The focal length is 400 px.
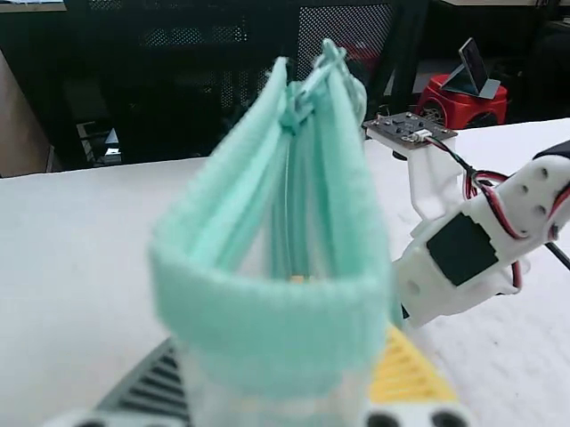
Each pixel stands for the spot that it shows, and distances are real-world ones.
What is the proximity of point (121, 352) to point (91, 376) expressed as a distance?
24mm

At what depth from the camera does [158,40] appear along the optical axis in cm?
54.8

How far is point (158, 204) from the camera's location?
433 mm

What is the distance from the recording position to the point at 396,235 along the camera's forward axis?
0.394 m

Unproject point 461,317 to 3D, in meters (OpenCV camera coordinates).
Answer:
(0.137, 0.080, 0.314)

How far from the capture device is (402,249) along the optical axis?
377mm

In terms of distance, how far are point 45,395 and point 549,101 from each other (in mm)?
1883

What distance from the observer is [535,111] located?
1654mm

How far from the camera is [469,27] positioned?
177.0 cm

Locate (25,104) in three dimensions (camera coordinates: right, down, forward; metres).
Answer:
(-0.868, -0.367, 1.341)

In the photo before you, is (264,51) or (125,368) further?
(264,51)

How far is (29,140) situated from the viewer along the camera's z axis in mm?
1284

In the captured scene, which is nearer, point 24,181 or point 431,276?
point 431,276

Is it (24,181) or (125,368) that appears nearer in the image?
(125,368)

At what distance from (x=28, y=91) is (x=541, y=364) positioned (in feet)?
5.273

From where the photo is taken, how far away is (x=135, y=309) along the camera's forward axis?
31.9 centimetres

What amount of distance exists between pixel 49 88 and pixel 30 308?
4.631 feet

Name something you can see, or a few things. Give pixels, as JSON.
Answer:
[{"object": "clear pouch", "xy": [277, 311]}]
